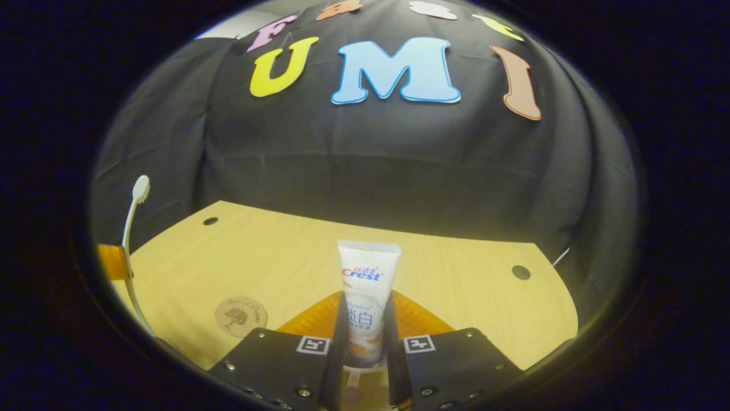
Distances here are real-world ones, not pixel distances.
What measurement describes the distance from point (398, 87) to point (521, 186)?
45.1 cm

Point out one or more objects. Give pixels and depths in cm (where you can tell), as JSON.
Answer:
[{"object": "toothbrush", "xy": [141, 188]}, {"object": "cup", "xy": [358, 371]}, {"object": "coaster", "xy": [241, 313], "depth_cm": 17.8}, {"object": "toothpaste", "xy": [368, 285], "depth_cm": 11.3}]

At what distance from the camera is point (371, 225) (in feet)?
1.73

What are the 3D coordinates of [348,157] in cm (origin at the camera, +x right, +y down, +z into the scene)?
(-4.9, -16.3, 47.6)

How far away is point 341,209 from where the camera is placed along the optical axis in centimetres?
53.4

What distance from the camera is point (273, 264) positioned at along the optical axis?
29.8cm

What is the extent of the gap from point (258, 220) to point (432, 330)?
50.4 centimetres

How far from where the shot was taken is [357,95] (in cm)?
40.5

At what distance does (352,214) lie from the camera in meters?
0.53

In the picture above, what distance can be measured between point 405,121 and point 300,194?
397mm

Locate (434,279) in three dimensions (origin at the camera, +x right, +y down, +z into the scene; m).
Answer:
(0.118, 0.133, 0.280)

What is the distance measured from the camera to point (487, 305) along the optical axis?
0.676 feet

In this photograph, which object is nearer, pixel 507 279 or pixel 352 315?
pixel 352 315

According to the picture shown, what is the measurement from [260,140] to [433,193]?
23.73 inches

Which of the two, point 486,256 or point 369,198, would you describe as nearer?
point 486,256

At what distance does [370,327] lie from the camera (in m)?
0.11

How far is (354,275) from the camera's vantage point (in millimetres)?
115
